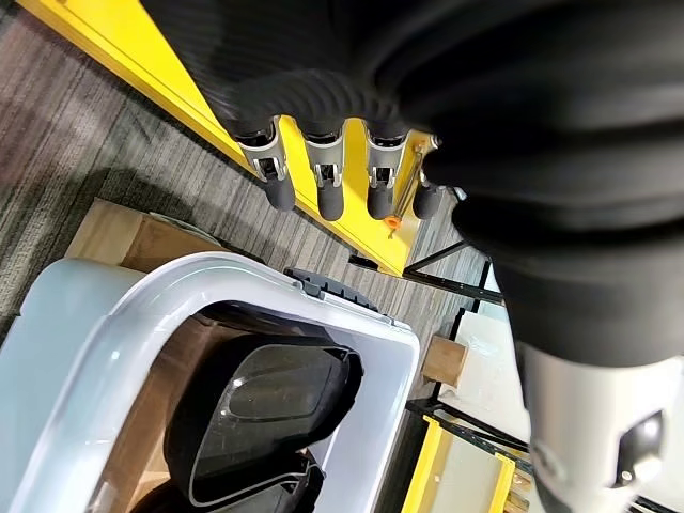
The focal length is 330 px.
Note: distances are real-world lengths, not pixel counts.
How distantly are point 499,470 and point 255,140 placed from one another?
170.2cm

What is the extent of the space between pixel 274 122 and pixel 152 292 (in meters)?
0.103

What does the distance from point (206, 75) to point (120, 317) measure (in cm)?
12.3

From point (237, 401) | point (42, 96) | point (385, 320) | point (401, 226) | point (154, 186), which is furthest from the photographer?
point (401, 226)

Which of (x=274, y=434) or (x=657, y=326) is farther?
(x=274, y=434)

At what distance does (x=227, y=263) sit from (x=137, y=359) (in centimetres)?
6.8

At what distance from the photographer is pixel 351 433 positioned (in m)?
0.460

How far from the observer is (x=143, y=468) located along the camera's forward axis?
0.811 feet

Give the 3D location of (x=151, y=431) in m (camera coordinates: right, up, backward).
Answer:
(-0.150, -0.118, -0.255)

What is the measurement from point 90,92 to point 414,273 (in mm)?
783

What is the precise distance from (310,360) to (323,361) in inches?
0.99

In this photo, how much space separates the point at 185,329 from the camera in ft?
0.884

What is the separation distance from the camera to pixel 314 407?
0.389 meters

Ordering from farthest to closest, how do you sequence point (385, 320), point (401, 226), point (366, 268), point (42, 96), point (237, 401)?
point (366, 268)
point (401, 226)
point (42, 96)
point (385, 320)
point (237, 401)

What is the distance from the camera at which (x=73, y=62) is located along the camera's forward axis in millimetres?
444

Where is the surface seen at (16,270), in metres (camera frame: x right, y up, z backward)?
(-0.438, 0.006, -0.440)

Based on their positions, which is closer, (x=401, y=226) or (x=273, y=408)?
(x=273, y=408)

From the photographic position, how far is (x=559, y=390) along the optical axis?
67mm

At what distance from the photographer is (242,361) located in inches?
9.44

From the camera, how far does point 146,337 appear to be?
15.4 cm

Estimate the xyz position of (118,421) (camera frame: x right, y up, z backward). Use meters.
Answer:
(-0.102, -0.064, -0.148)

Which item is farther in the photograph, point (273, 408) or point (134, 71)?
point (134, 71)

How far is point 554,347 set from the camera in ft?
0.208
